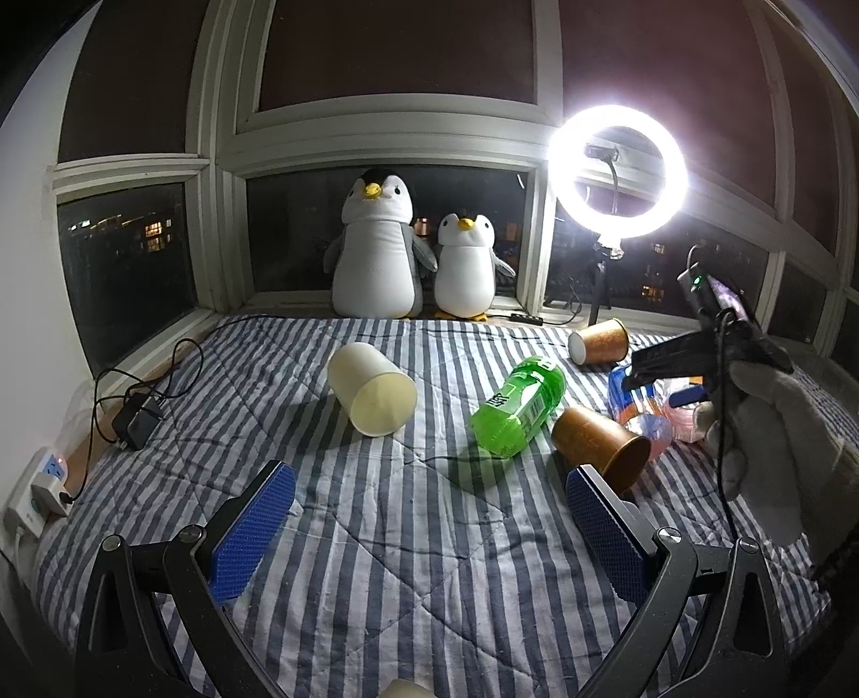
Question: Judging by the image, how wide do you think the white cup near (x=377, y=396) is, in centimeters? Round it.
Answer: 7 cm

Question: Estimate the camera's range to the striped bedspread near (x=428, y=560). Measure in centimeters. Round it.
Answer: 22 cm

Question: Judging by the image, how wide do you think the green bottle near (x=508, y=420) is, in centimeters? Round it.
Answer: 6 cm

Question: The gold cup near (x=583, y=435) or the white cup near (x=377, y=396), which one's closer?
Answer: the gold cup

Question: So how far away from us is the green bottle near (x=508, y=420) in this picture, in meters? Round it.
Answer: 0.30 m

